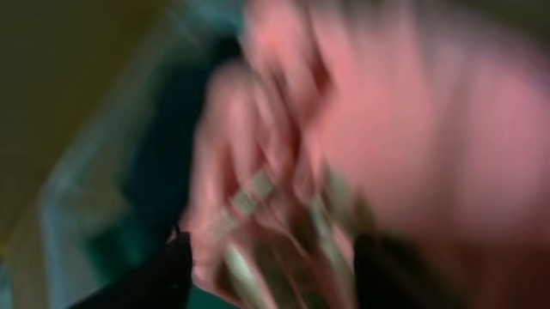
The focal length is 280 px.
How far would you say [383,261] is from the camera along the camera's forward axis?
0.074 meters

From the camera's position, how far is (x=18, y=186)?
67.2 cm

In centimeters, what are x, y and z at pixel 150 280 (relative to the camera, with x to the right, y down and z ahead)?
(-2.8, 3.0, 6.5)

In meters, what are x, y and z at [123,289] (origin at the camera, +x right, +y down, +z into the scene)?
(-0.032, 0.029, 0.059)

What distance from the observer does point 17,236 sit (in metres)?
0.644

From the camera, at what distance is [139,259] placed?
0.237m

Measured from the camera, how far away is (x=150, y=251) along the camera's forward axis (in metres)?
0.234

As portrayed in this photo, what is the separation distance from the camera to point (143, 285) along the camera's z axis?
6.2 cm

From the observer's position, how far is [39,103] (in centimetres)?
57.6

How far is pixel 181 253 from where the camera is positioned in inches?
3.30

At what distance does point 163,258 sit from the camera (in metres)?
0.075
